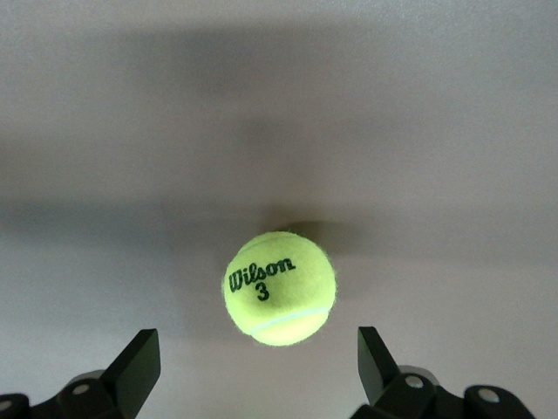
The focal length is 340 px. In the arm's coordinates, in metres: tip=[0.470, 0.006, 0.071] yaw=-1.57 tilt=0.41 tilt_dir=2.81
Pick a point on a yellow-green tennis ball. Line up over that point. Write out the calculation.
Yellow-green tennis ball: pixel (280, 287)
Where the gripper would land: (265, 306)
Offset right in the image ~ 0.008 m
Offset up in the image ~ 0.009 m
Image right, in the arm's axes = (cos(yaw), sin(yaw)) = (cos(-1.57), sin(-1.57)) = (0.001, -1.000)
Image up, in the arm's axes = (-sin(yaw), cos(yaw)) = (1.000, 0.001)
Move = offset right * image right + offset up * image up = 0.008 * (0.001, -1.000) + 0.009 * (1.000, 0.001) = (0.009, -0.008) m
Target = tip + move = (0.470, 0.006) + (0.009, -0.008) = (0.479, -0.002) m
Length of the move = sqrt(0.009**2 + (-0.008)**2) = 0.012 m
Lined up already (within 0.02 m)? 0.012 < 0.02, so yes
